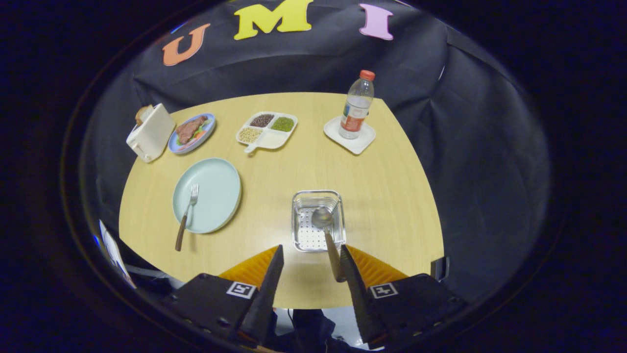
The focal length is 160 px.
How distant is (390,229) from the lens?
0.297m

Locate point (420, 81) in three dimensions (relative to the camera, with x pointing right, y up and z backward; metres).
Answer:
(0.541, 0.600, -0.529)

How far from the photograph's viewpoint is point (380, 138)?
44.3 centimetres

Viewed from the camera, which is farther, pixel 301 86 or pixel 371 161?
pixel 301 86

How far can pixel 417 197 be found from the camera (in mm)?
338

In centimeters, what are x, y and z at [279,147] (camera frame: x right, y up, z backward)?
(-10.2, 10.2, -40.9)

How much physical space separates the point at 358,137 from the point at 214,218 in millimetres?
445

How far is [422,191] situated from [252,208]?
41.6cm

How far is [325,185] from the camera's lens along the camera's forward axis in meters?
0.353

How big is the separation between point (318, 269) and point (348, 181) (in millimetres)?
230

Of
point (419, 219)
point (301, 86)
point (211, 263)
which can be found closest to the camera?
point (211, 263)

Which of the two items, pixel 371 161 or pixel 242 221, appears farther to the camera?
pixel 371 161

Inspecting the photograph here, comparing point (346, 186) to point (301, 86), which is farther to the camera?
point (301, 86)

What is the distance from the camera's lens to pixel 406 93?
0.629 meters

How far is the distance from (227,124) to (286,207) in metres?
0.411

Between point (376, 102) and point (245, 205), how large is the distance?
67.7 centimetres

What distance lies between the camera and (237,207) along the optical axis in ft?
1.027

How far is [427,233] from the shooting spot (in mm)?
286

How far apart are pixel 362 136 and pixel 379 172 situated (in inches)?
5.59

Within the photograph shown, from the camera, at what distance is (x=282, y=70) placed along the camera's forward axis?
54.4 centimetres

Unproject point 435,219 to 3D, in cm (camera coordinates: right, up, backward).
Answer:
(29.9, -11.4, -30.6)

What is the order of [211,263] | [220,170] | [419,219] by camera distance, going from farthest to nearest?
[220,170], [419,219], [211,263]

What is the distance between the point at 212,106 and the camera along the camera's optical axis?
534 millimetres
